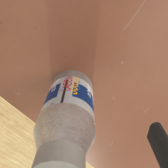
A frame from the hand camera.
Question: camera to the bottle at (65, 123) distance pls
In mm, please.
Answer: 92

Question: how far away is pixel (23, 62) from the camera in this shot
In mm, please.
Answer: 152

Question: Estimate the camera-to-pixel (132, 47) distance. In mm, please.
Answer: 143

